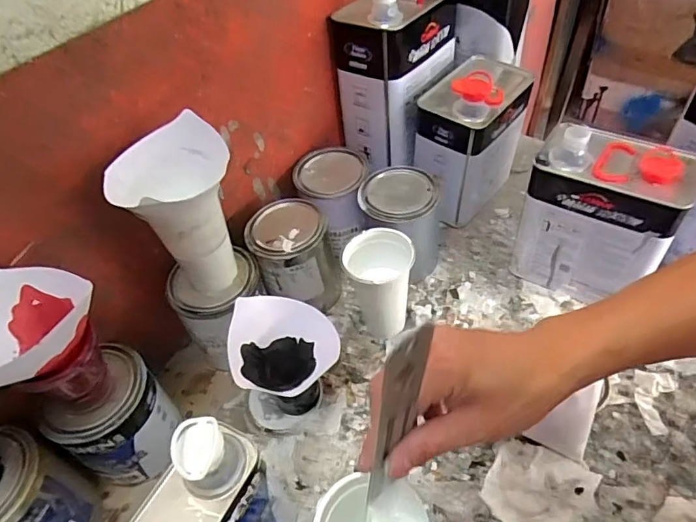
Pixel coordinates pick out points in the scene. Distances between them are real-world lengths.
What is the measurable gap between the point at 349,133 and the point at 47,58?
16.56 inches

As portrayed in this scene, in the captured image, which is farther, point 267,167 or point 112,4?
point 267,167

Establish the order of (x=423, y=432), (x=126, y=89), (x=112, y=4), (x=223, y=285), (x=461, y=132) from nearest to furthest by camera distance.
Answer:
(x=423, y=432)
(x=112, y=4)
(x=126, y=89)
(x=223, y=285)
(x=461, y=132)

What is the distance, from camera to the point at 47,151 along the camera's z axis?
44.2cm

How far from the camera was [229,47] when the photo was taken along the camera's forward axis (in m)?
0.552

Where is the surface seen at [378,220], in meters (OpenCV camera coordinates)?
(0.038, -0.051, 0.623)

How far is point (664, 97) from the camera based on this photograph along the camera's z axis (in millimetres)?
962

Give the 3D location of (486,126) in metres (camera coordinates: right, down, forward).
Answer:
(0.180, -0.174, 0.642)

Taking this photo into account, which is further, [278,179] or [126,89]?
[278,179]

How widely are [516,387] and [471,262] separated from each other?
0.445 meters

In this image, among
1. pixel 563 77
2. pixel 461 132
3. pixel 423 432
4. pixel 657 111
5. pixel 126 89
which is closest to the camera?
pixel 423 432

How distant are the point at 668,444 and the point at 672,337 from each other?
11.79 inches

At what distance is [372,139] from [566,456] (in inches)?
18.96

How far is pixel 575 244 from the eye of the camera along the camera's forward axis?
60.4cm

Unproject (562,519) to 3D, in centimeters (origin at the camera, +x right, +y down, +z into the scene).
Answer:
(20.7, 24.9, 47.6)

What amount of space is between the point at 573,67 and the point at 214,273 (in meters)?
0.951

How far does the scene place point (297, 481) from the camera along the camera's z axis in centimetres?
54.1

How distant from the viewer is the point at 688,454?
0.520m

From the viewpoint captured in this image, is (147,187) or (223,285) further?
(223,285)

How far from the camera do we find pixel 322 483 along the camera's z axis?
53.7cm

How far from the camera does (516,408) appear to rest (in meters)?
0.289

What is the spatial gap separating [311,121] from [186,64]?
226mm

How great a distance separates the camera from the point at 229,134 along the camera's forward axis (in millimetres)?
599
